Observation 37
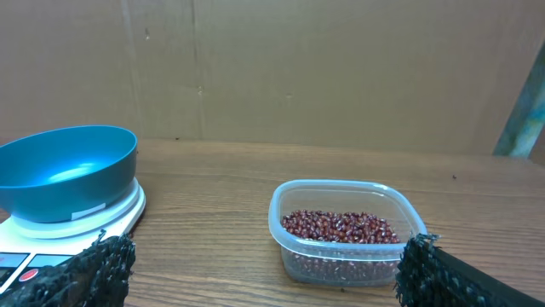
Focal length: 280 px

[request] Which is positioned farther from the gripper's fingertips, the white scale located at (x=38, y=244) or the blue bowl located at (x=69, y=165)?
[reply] the blue bowl
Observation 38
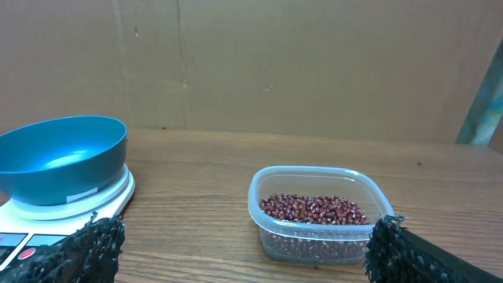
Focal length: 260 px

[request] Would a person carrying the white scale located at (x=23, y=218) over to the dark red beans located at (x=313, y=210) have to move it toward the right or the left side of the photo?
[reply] right
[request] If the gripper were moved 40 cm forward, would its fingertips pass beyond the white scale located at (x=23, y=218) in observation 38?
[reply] yes
